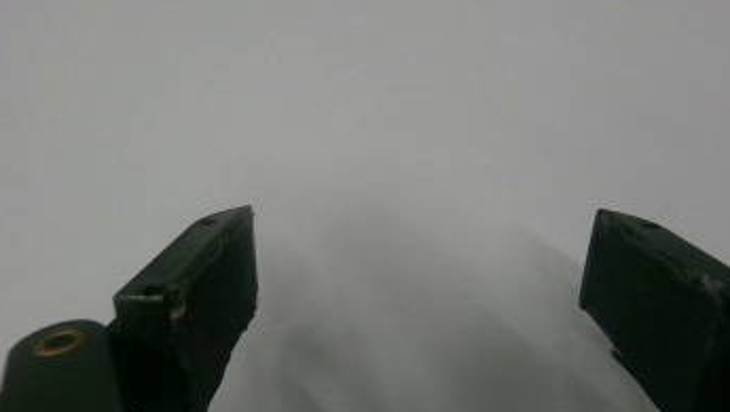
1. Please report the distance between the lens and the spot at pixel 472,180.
About 175 mm
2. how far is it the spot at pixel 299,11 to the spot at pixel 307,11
About 4 mm
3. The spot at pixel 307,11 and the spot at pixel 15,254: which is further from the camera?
The spot at pixel 307,11
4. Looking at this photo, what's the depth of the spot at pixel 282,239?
About 159 mm
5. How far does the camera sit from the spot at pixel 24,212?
About 163 mm
